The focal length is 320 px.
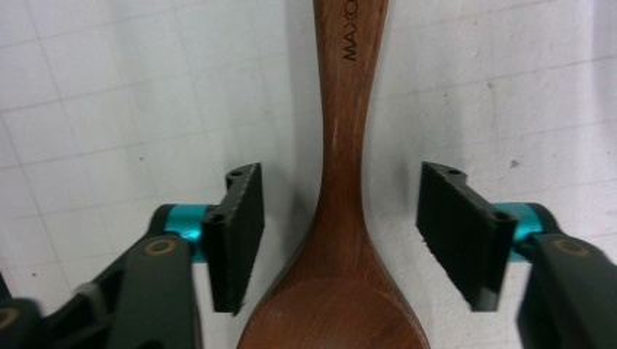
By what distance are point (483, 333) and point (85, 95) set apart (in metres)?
0.170

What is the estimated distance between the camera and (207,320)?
123mm

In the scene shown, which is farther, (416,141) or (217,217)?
(416,141)

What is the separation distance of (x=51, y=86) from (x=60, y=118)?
0.036 feet

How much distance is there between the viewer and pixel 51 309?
0.425 feet

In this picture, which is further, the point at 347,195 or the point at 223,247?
the point at 347,195

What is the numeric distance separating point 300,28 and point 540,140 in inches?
3.37

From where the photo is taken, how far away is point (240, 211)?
0.073m

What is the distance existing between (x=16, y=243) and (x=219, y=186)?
86 mm

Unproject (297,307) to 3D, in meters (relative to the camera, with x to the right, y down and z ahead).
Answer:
(-0.004, 0.045, 0.105)

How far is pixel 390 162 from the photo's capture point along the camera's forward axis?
0.351 ft

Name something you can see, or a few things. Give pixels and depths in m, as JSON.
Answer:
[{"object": "wooden spoon", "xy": [342, 218], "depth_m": 0.098}]

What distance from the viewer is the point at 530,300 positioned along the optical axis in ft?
0.204

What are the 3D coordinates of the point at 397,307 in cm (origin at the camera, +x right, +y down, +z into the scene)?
(2.9, 4.4, 10.3)

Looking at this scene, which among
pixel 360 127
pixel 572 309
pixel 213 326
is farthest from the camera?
pixel 213 326

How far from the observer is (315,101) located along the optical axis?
104 millimetres

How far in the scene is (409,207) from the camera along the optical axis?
11.0 centimetres

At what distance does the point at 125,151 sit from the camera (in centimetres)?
11.1
